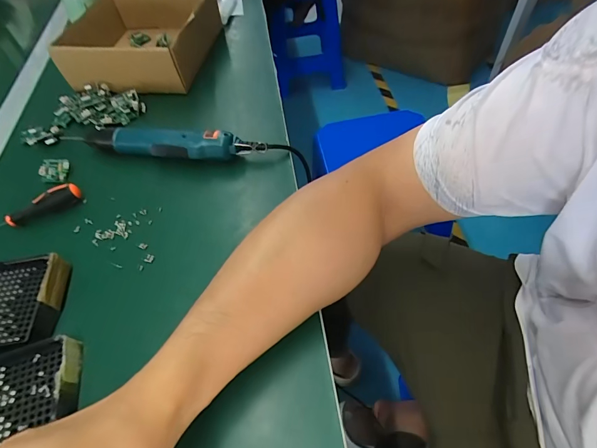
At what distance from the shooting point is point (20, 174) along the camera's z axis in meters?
0.452

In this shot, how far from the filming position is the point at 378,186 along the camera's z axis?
0.292 meters

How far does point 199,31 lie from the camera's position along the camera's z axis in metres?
0.596

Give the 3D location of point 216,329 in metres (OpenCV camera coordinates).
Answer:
(-0.054, 0.069, 0.231)

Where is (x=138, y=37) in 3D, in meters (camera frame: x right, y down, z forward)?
(-0.284, -0.331, 0.621)

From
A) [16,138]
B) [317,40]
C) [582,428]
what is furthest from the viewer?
[317,40]

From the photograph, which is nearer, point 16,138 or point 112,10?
point 16,138

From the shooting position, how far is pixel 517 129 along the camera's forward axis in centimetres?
22.7

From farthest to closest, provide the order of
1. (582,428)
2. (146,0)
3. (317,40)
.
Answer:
(317,40) → (146,0) → (582,428)

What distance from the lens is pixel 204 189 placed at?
41.6 centimetres

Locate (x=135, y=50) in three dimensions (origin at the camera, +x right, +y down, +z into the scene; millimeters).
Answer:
(-220, -234, 473)

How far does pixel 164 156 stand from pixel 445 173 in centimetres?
31.7

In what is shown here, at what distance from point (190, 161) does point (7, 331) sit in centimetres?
24.3

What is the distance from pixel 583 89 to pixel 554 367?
0.827 feet

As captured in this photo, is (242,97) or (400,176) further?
(242,97)

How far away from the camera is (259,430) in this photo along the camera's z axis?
0.264m

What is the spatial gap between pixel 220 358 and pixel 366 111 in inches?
80.02

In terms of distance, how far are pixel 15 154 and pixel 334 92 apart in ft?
5.299

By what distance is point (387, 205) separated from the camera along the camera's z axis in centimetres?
30.1

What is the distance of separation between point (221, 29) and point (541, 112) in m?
0.583

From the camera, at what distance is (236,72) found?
0.542 meters

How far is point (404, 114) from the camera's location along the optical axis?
2.964ft

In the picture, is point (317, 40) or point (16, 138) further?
point (317, 40)
